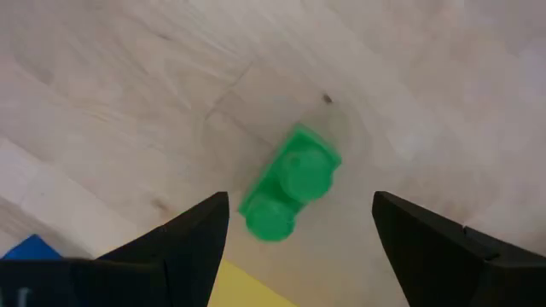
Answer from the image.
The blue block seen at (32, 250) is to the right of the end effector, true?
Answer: No
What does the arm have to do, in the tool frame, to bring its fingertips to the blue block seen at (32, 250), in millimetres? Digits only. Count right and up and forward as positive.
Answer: -184, -77, 63
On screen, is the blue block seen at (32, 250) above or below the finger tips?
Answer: Below
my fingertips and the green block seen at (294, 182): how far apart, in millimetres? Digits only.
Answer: 35
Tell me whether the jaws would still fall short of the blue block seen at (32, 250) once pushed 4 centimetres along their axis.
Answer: Yes
